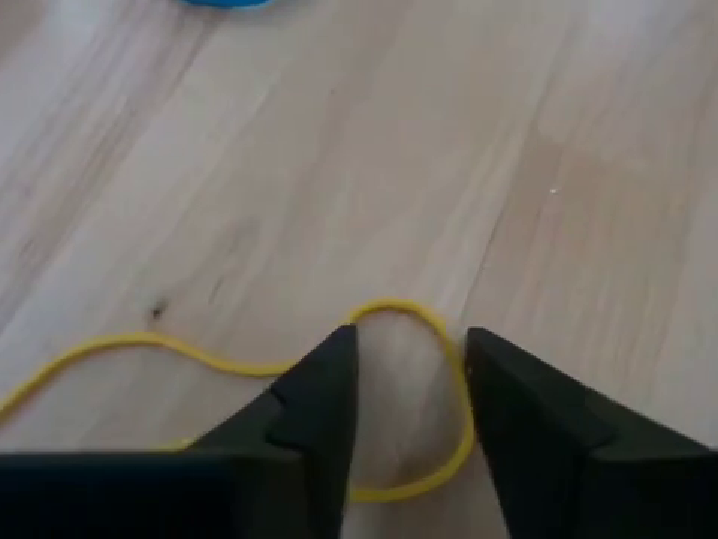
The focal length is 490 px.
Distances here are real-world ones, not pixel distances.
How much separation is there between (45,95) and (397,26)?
8.5 centimetres

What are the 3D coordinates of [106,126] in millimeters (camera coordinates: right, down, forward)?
(-57, -33, 112)

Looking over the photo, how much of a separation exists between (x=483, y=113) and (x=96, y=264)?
92 millimetres

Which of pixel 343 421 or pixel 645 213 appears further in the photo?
pixel 645 213

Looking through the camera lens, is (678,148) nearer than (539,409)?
No

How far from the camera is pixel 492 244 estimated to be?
0.340ft

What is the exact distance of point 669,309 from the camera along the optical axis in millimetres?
101

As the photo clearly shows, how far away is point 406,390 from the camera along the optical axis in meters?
0.10

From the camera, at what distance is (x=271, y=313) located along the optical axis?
99 mm

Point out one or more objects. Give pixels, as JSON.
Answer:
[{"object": "yellow rubber band", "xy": [123, 340]}]

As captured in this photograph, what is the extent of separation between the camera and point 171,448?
0.307ft

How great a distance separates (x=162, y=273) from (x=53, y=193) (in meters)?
0.03

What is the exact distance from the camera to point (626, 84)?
117 millimetres

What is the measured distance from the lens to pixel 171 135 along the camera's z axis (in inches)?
4.39

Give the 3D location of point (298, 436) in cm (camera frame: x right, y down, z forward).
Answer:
(-0.8, 2.1, 6.1)

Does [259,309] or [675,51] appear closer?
[259,309]

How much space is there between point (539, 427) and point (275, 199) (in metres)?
0.07

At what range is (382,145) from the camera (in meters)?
0.11
